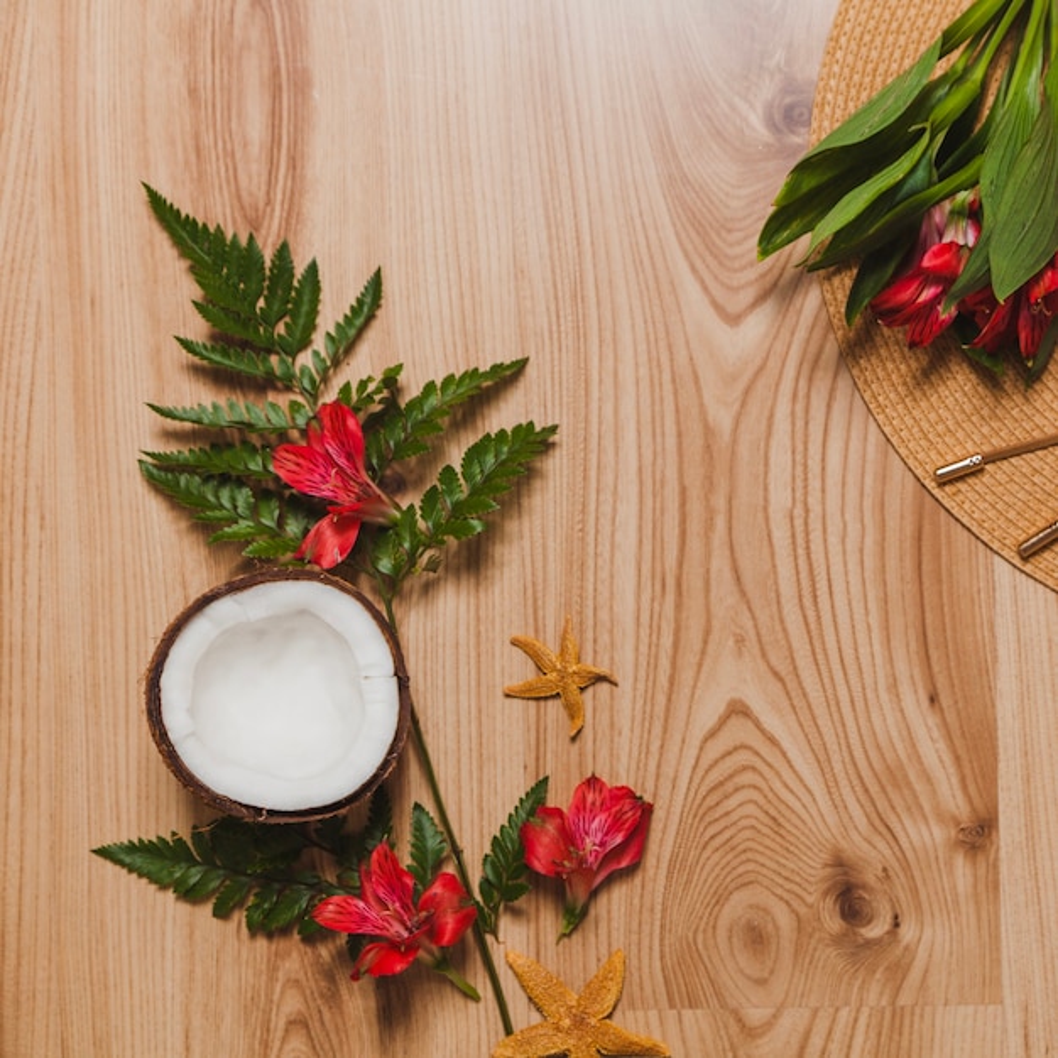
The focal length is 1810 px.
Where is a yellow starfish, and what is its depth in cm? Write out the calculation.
Location: (558, 675)
Opposite edges: (524, 636), (583, 724)
Span in pixels = √((583 − 524)² + (724 − 636)²) = 106 px
Real span ≈ 4.3 cm
Depth = focal length × real span ÷ span in pixels = 1810 × 4.3 ÷ 106 = 73.4 cm
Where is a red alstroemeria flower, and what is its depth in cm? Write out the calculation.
Location: (333, 484)
Opposite edges: (323, 404), (342, 560)
Span in pixels = √((342 − 323)² + (560 − 404)²) = 157 px
Real span ≈ 6.1 cm
Depth = focal length × real span ÷ span in pixels = 1810 × 6.1 ÷ 157 = 70.3 cm
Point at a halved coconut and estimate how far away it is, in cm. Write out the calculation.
Location: (279, 695)
Opposite edges: (147, 692), (408, 698)
Span in pixels = √((408 − 147)² + (698 − 692)²) = 261 px
Real span ≈ 9.9 cm
Depth = focal length × real span ÷ span in pixels = 1810 × 9.9 ÷ 261 = 68.7 cm
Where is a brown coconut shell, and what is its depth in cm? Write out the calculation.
Location: (203, 786)
Opposite edges: (146, 695), (409, 705)
Span in pixels = √((409 − 146)² + (705 − 695)²) = 263 px
Real span ≈ 9.9 cm
Depth = focal length × real span ÷ span in pixels = 1810 × 9.9 ÷ 263 = 68.1 cm
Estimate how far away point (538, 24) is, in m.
0.736
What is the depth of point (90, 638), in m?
0.738
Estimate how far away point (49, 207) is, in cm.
74.1
